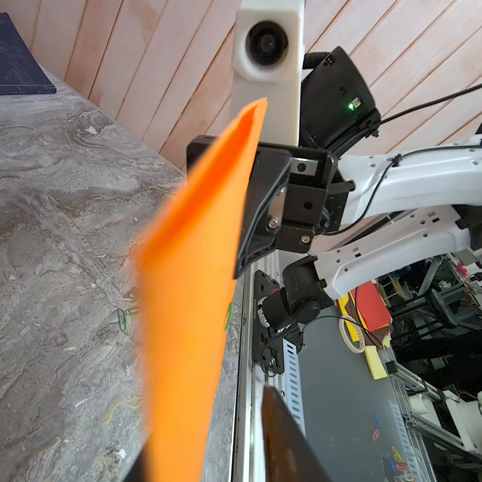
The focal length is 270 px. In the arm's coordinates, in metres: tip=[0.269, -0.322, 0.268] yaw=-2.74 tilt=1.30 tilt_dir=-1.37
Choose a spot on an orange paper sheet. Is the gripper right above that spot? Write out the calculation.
Orange paper sheet: at (176, 412)
Where the gripper would land: (65, 476)
Offset right in the picture ~ -0.031 m, ignoring height (the point only appears right of the landing spot because of the viewpoint)
Offset up in the picture ~ -0.013 m, ignoring height (the point only appears above the landing spot because of the viewpoint)
Picture right, in the arm's axes = (cos(yaw), sin(yaw)) = (cos(-2.74), sin(-2.74)) = (-0.920, -0.391)
Picture up, in the arm's axes = (-sin(yaw), cos(yaw)) = (0.391, -0.920)
Move = offset right * picture right + offset up * picture up = -0.031 * (-0.920, -0.391) + (-0.013) * (0.391, -0.920) = (0.023, 0.024) m
Goal = tip + move = (0.269, -0.322) + (0.023, 0.024) = (0.292, -0.298) m
Length of the move = sqrt(0.023**2 + 0.024**2) = 0.033 m
Lined up (within 0.02 m)? 0.033 >= 0.02, so no
